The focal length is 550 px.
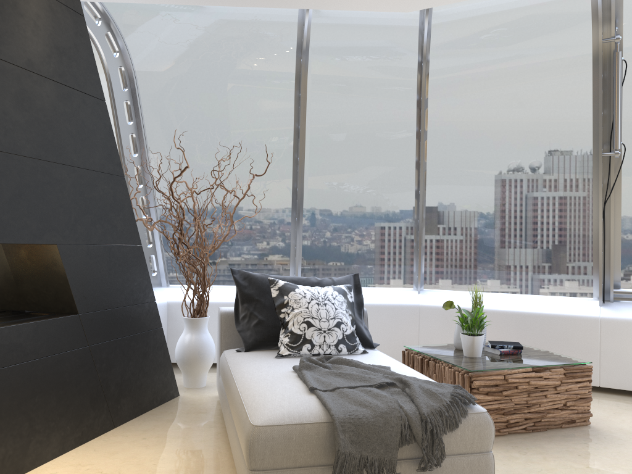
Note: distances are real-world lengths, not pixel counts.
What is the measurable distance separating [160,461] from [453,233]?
3.57 m

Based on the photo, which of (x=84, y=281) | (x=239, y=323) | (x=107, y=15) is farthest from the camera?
(x=107, y=15)

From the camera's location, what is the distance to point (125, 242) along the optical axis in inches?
139

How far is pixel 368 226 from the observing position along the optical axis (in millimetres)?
5582

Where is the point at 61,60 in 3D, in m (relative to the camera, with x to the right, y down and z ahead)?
(-1.38, -0.96, 2.97)

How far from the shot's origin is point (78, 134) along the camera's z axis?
122 inches

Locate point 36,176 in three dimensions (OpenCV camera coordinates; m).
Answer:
(-1.43, -0.31, 2.81)

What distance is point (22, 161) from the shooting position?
2720 millimetres

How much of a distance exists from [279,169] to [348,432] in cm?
345

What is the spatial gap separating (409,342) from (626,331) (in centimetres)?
182

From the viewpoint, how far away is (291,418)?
2379 mm

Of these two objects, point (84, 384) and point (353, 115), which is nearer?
point (84, 384)

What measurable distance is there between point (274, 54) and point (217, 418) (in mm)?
3198

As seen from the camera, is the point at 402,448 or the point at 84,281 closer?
the point at 402,448

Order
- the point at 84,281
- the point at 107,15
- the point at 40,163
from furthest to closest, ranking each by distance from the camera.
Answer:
the point at 107,15 → the point at 84,281 → the point at 40,163

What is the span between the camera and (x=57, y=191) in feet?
9.67

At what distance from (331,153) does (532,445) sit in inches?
124

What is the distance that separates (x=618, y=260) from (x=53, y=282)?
4.45m

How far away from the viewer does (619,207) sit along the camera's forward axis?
4.67 meters

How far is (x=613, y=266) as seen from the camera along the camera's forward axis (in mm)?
4636

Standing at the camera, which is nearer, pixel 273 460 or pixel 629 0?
pixel 273 460

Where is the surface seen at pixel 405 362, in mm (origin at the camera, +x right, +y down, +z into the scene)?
(678, 954, 4158)

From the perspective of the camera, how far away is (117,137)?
493cm
